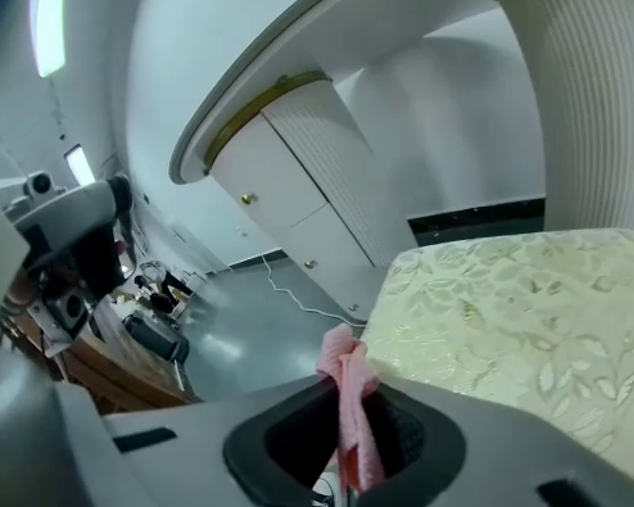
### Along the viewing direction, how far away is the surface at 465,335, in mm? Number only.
115

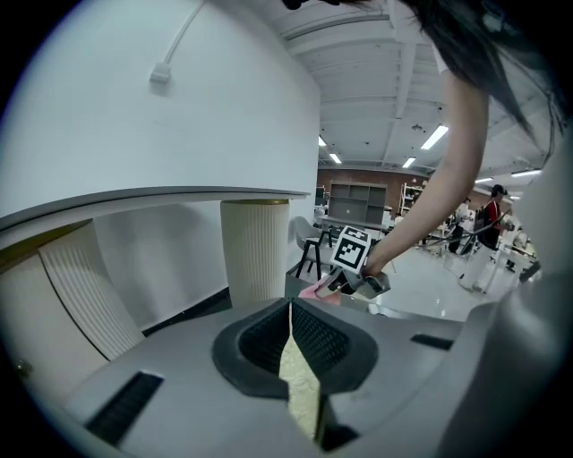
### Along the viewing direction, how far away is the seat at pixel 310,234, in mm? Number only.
1608

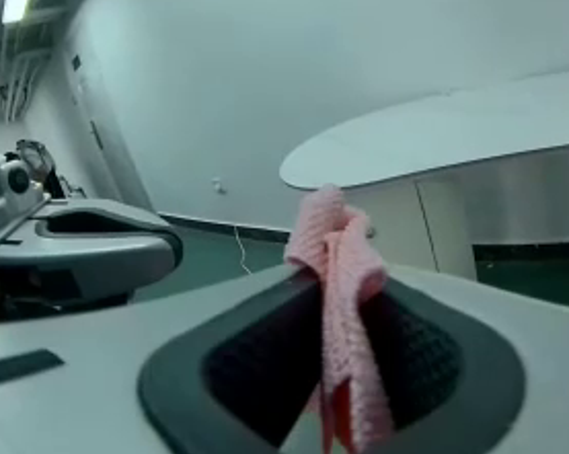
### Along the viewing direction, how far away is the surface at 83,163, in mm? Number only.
4421

